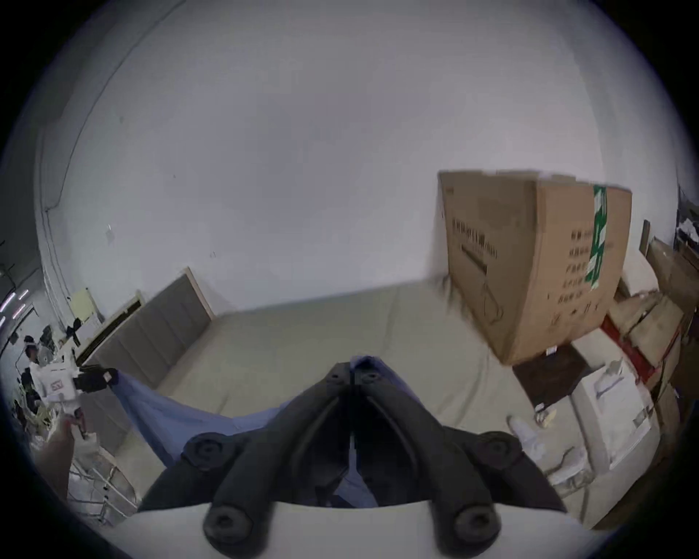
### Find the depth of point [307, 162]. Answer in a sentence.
It's roughly 31.7 inches from the lens.

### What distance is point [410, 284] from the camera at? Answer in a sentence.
It's 39.7 inches away.

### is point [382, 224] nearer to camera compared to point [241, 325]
yes

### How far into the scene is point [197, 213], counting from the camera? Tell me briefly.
About 36.8 inches from the camera.

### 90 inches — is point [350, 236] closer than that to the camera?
yes

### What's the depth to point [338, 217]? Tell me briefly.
Roughly 36.1 inches from the viewpoint.

